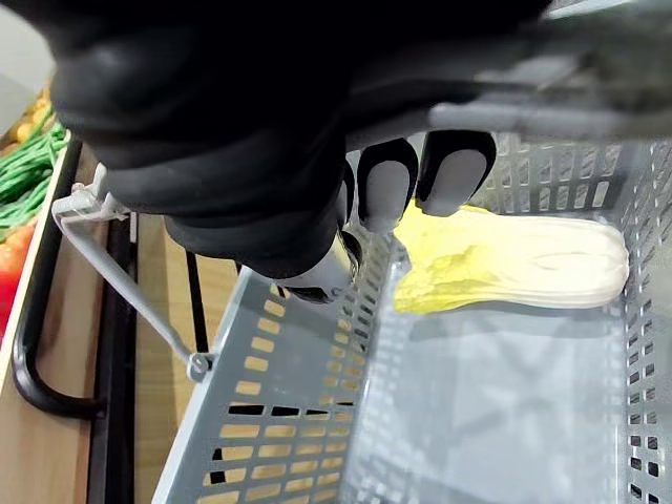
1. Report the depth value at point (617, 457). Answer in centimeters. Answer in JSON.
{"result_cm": 21.6}
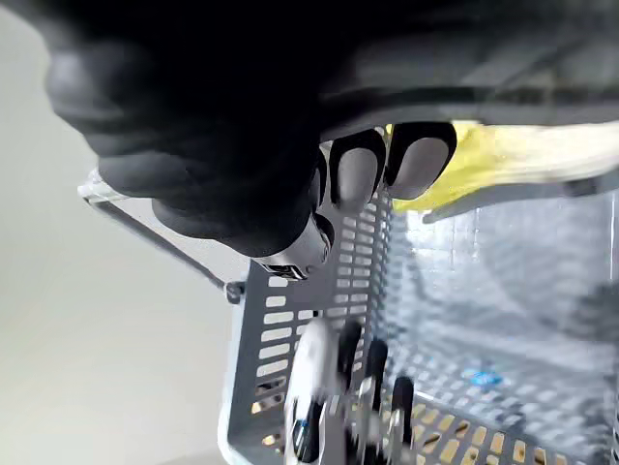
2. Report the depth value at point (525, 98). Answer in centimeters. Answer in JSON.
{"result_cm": 7.5}
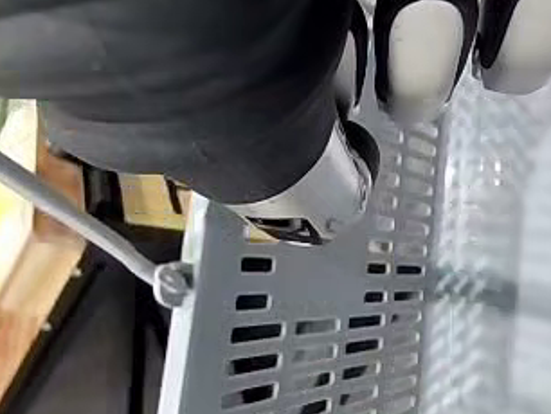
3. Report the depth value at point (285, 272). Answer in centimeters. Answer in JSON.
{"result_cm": 25.3}
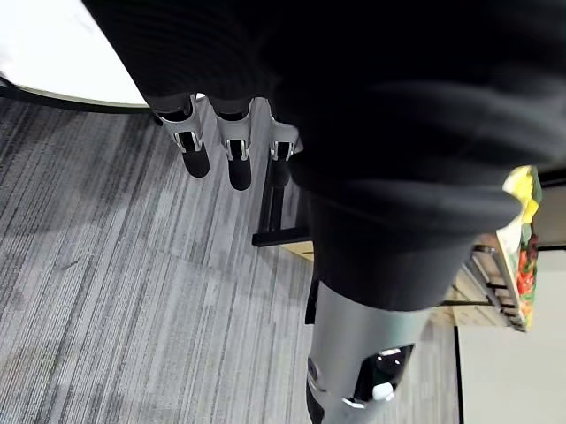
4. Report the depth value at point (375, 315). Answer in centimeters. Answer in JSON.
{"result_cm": 7.1}
